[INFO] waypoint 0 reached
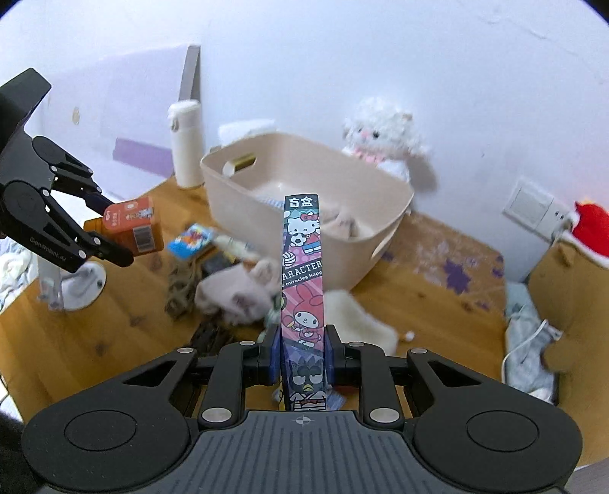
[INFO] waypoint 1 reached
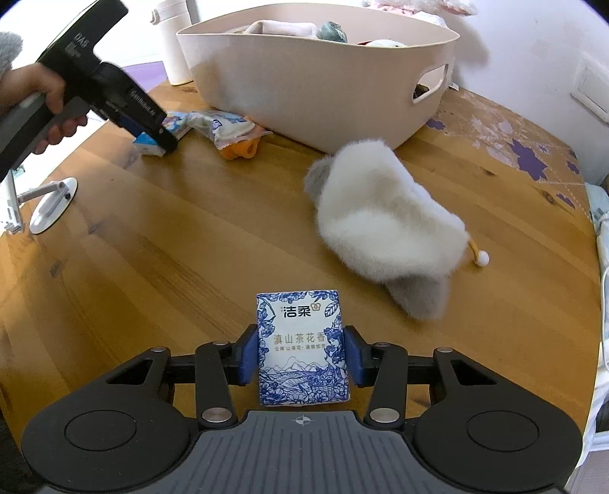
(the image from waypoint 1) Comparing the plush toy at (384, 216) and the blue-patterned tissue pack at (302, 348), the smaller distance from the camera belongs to the blue-patterned tissue pack.
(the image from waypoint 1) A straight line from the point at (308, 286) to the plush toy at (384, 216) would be 6.9 centimetres long.
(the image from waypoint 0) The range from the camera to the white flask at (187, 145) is 49.9 centimetres.
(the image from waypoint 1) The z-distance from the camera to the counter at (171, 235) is 22.5 centimetres.
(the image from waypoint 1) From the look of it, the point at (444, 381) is 6.7 centimetres from the camera.
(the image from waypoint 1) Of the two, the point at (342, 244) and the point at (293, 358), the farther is the point at (342, 244).
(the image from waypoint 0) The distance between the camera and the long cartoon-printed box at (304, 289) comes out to 12.0 centimetres.
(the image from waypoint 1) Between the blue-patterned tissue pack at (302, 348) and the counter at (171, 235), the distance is 16.5 centimetres.
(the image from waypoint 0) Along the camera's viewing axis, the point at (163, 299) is 36.9 centimetres out.
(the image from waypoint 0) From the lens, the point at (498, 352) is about 35.2 centimetres away.
